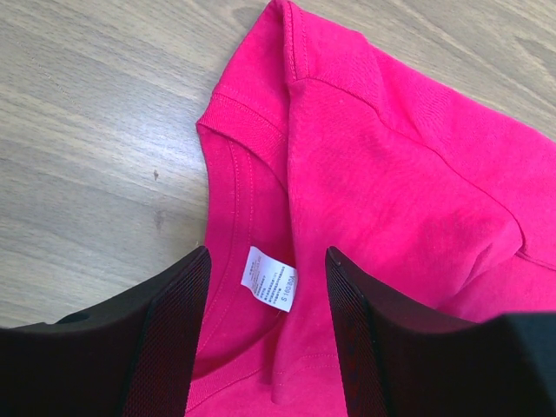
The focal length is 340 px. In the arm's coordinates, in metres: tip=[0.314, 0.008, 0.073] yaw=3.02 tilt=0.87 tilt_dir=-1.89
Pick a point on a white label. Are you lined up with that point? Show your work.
White label: at (271, 280)
Going straight down, the gripper lands at: (247, 236)
Offset right in the picture ~ 0.010 m
Offset up in the picture ~ -0.022 m
Picture right, in the arm's axes = (cos(yaw), sin(yaw)) = (cos(3.02), sin(3.02)) = (-0.993, 0.121)
Picture up, in the arm's axes = (-sin(yaw), cos(yaw)) = (-0.121, -0.993)
Move = offset right * picture right + offset up * picture up = 0.010 * (-0.993, 0.121) + (-0.022) * (-0.121, -0.993) = (-0.007, 0.023) m
New position = tip + move = (0.314, 0.008) + (-0.007, 0.023) = (0.307, 0.031) m
Length of the move = sqrt((-0.007)**2 + 0.023**2) = 0.024 m
Lined up (within 0.02 m)? 0.024 >= 0.02, so no
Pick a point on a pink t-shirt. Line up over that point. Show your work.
Pink t-shirt: at (334, 147)
Going straight down, the gripper lands at: (247, 236)
Offset right in the picture ~ 0.050 m
Offset up in the picture ~ 0.053 m
Picture right, in the arm's axes = (cos(yaw), sin(yaw)) = (cos(3.02), sin(3.02)) = (-0.993, 0.121)
Picture up, in the arm's axes = (-sin(yaw), cos(yaw)) = (-0.121, -0.993)
Move = offset right * picture right + offset up * picture up = 0.050 * (-0.993, 0.121) + 0.053 * (-0.121, -0.993) = (-0.056, -0.047) m
New position = tip + move = (0.314, 0.008) + (-0.056, -0.047) = (0.258, -0.039) m
Length of the move = sqrt((-0.056)**2 + (-0.047)**2) = 0.073 m
Already lined up (within 0.02 m)? 0.073 >= 0.02, so no
